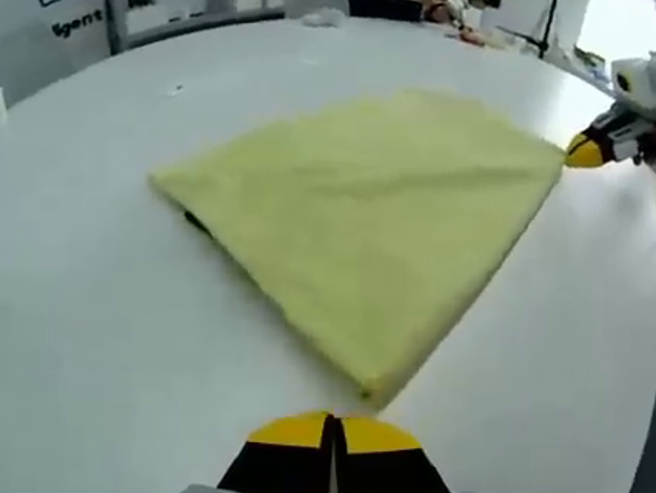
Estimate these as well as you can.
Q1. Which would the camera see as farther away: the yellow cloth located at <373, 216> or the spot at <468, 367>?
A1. the yellow cloth located at <373, 216>

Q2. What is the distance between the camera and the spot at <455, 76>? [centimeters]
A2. The depth is 51.1 centimeters.

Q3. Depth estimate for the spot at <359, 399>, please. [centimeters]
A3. Maybe 12.6 centimeters.

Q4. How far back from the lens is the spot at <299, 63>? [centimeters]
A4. 46.0 centimeters or so.

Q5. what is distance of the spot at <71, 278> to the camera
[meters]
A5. Estimated at 0.157 meters.

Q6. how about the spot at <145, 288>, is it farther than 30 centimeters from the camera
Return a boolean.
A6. False

